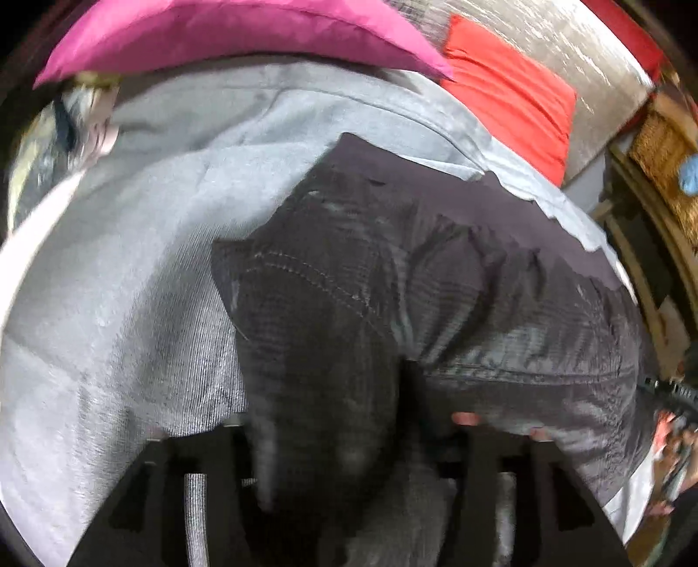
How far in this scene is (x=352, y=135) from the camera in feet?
0.733

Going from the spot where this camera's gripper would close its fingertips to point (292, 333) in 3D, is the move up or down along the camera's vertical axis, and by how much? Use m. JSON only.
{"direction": "up", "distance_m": 0.021}

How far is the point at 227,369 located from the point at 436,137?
12.15 inches

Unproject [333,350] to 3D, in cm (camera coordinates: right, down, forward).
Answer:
(-0.6, 2.0, 10.3)

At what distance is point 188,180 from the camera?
6.61 inches

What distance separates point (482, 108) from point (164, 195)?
21.90 inches

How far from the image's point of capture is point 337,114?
0.219 m

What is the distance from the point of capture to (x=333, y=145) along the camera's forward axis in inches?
8.64

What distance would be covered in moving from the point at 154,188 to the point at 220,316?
0.131 m

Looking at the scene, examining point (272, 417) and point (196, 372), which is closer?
point (272, 417)

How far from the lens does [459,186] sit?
232mm

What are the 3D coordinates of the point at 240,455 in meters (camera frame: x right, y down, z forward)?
(-0.035, 0.051, 0.072)

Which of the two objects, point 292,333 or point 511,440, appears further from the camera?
point 292,333

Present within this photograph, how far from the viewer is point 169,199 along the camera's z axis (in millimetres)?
157

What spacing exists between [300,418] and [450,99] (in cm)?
43.9

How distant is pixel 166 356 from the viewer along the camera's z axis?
11.6 cm

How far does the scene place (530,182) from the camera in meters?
0.362

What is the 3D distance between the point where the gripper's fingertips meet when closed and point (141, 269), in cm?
13.9

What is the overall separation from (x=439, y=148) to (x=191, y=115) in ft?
0.890

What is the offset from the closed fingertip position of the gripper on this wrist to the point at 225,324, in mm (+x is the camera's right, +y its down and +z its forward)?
(-66, -21, 4)

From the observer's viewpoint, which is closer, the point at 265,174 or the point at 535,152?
the point at 265,174

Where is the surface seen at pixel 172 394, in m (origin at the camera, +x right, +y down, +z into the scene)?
(-0.089, 0.048, 0.109)

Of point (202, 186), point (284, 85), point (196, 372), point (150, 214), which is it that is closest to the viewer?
point (196, 372)

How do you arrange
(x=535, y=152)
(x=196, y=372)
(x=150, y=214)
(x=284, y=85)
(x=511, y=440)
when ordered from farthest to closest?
(x=535, y=152), (x=284, y=85), (x=150, y=214), (x=196, y=372), (x=511, y=440)

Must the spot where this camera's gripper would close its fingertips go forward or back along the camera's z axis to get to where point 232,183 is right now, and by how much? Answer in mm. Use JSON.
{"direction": "forward", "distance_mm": 45}

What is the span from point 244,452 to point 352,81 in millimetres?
319

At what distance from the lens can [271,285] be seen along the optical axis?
0.111m
